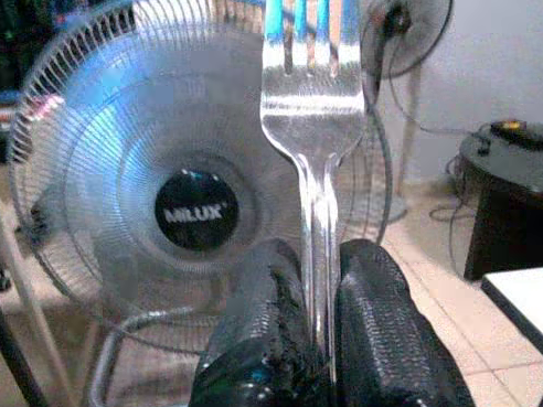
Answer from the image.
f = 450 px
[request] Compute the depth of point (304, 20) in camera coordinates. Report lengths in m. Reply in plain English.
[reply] It's roughly 0.123 metres from the lens.
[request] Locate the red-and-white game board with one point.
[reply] I can't tell, because I don't see any red-and-white game board.
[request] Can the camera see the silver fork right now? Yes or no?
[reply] yes
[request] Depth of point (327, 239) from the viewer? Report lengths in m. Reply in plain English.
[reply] Point (327, 239) sits about 0.088 metres away.
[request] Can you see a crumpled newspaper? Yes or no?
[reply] no
